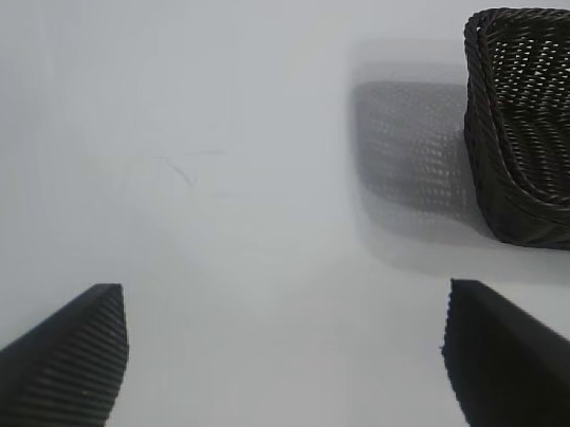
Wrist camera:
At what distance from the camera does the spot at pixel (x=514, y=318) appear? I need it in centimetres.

10.1

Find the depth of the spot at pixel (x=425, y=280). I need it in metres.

0.396

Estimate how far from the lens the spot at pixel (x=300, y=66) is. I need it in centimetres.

53.1

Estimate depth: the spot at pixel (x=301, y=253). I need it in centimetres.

40.3

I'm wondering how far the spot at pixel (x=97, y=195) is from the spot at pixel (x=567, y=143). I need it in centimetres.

39.5

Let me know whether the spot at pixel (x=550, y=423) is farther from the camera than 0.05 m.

Yes.

